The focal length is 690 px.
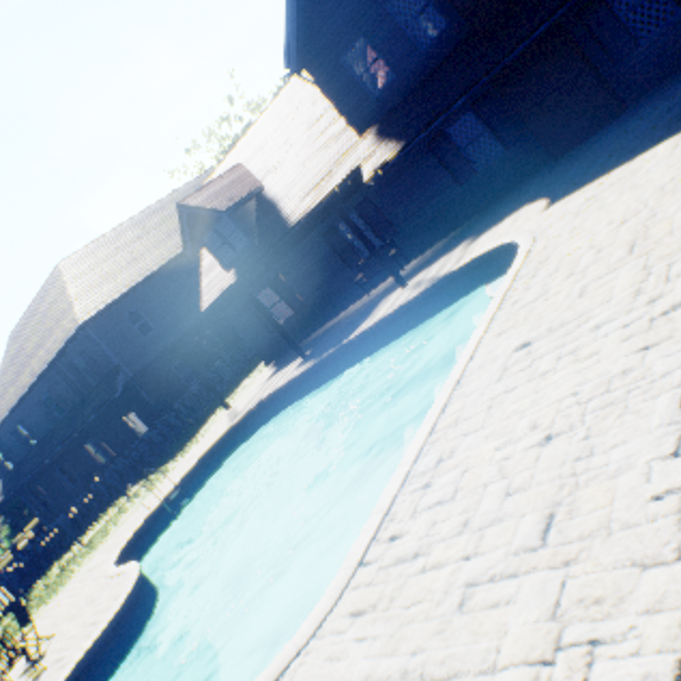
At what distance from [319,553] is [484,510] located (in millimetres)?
9726

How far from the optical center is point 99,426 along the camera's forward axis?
120 ft

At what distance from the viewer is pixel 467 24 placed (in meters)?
17.5

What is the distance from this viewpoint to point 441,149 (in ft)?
66.1

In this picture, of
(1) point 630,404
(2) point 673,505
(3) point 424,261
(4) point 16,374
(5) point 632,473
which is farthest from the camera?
(4) point 16,374

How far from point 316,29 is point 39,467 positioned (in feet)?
99.8

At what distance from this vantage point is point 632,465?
17.4ft

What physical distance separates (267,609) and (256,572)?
238cm

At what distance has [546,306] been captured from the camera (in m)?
9.63

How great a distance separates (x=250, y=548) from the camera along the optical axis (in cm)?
1900

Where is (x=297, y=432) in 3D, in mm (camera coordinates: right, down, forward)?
(-1437, 2921, 21668)

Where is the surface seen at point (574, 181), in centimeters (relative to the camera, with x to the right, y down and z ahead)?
(485, -334, 1486)

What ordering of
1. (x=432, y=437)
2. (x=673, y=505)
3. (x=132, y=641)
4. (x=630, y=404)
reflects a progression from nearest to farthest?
(x=673, y=505) → (x=630, y=404) → (x=432, y=437) → (x=132, y=641)

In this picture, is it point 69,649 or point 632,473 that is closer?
point 632,473

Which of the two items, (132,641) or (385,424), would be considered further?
(385,424)

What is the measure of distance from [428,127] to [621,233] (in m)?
9.94

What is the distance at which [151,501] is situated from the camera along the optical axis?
68.8 feet

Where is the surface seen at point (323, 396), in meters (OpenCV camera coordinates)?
(-0.59, 1.66, 20.42)

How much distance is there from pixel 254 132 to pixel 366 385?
13.7 metres

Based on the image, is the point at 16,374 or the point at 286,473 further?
the point at 16,374

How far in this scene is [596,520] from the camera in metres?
5.06

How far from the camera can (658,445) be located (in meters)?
5.28

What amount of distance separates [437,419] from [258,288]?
18.0 metres
